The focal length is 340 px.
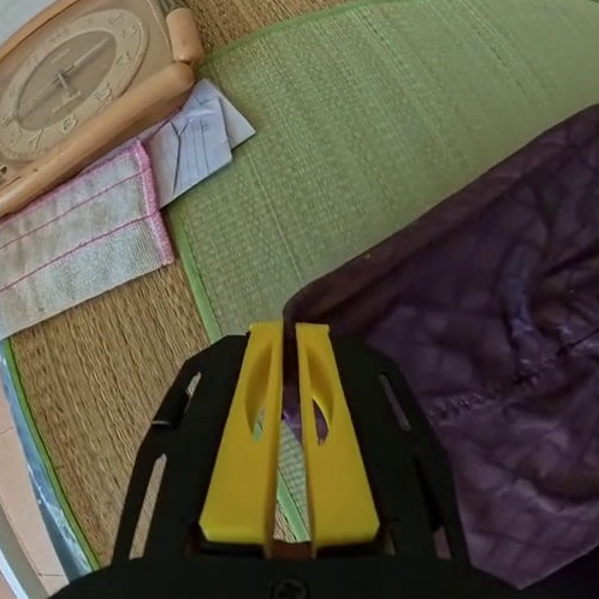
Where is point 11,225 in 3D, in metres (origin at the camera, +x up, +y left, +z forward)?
(0.136, 0.470, 0.431)

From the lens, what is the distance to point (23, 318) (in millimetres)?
408

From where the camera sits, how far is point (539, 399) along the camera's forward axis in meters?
0.337

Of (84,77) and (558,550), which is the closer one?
(558,550)

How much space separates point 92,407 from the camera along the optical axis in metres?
0.405

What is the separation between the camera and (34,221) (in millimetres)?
430

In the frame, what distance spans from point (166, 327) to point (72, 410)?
20.0 centimetres

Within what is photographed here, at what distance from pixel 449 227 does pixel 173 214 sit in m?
0.350

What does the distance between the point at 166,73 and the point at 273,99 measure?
0.498 feet

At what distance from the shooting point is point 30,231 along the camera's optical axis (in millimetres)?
427

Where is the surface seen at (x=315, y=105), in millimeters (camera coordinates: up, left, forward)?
(273, -23, 436)

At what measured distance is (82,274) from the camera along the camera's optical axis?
0.408 metres

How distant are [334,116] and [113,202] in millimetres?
324

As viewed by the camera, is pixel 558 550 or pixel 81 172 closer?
pixel 558 550

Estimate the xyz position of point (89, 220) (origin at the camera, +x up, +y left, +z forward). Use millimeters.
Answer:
(117, 292, 417)

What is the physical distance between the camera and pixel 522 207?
14.72 inches

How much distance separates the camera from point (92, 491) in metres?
0.387

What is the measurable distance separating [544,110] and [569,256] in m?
0.257

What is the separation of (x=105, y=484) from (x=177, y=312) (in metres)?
0.274

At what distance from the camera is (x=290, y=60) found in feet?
1.474
